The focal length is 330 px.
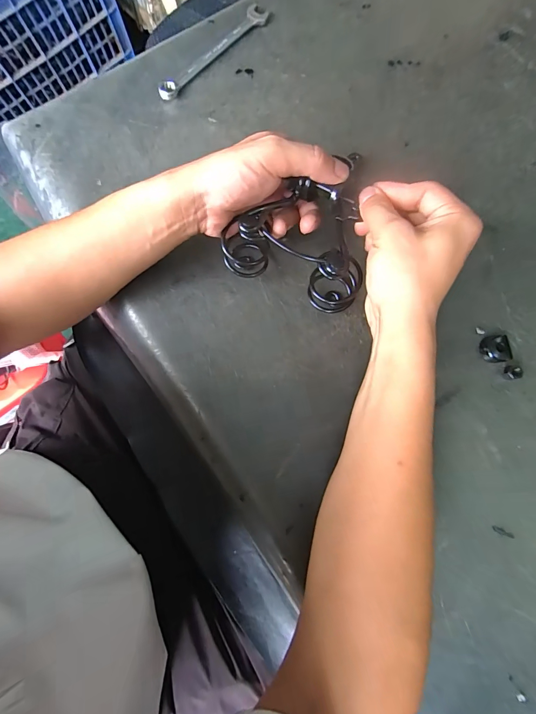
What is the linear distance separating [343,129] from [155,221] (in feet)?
0.80

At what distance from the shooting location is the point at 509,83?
373mm

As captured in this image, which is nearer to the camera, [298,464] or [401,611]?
[401,611]

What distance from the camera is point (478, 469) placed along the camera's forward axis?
0.946 feet

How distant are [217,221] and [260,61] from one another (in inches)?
9.96

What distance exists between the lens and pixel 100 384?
1.303ft

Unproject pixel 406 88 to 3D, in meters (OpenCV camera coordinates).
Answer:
(0.158, -0.307, 0.372)

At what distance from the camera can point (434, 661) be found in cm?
26.1

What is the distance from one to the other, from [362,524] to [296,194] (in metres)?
0.26

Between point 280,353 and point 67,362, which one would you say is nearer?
point 280,353

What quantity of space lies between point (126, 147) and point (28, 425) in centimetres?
35.2

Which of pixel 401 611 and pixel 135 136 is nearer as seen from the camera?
pixel 401 611

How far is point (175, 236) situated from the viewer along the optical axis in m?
0.28

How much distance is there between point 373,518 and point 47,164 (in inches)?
18.00

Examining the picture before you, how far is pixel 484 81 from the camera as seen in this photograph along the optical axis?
0.38 m

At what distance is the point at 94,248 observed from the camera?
0.27 m

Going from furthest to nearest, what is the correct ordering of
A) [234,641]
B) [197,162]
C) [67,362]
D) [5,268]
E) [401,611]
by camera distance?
[67,362]
[234,641]
[5,268]
[197,162]
[401,611]

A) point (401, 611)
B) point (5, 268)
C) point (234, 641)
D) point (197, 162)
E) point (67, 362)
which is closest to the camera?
point (401, 611)

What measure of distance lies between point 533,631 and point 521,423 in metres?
0.17

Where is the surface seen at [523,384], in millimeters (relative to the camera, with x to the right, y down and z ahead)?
(239, 26, 305)

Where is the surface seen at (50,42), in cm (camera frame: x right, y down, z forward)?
(-63.3, -91.6, 95.0)

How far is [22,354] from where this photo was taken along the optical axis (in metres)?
0.53

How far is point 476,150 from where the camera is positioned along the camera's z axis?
0.36 m
